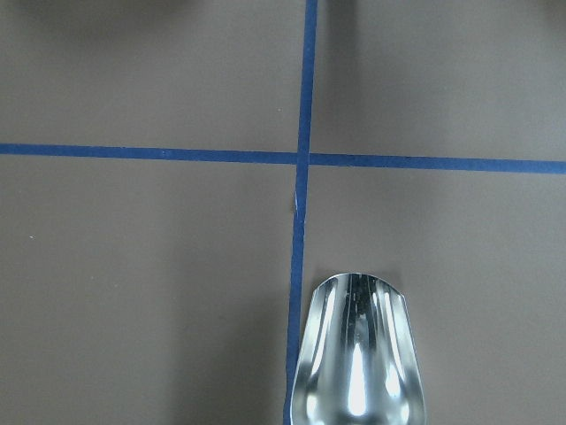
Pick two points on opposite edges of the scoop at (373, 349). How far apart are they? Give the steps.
Real size ≈ 8.8 cm
Endpoints: (301, 349), (415, 349)
Size in pixels = 415 - 301 = 114 px
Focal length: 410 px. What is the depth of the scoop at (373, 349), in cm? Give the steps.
Distance = focal length · real size / size in pixels = 410 · 8.8 / 114 = 31.6 cm
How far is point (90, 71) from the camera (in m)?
0.372
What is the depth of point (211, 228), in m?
0.355
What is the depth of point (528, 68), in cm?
33.6
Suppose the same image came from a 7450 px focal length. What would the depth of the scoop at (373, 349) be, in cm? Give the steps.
Distance = focal length · real size / size in pixels = 7450 · 8.8 / 114 = 575.1 cm
